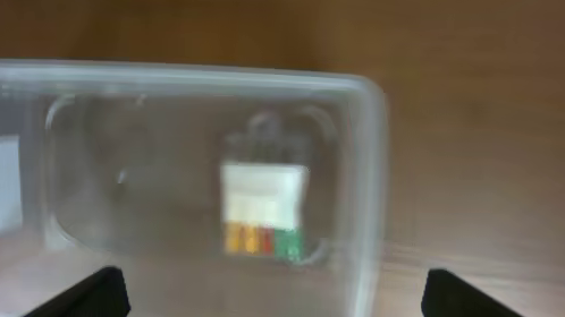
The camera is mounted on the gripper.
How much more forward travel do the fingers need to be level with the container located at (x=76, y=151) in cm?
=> 25.2
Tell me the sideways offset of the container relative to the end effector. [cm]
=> left 19.2
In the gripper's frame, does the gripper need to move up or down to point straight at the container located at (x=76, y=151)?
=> down
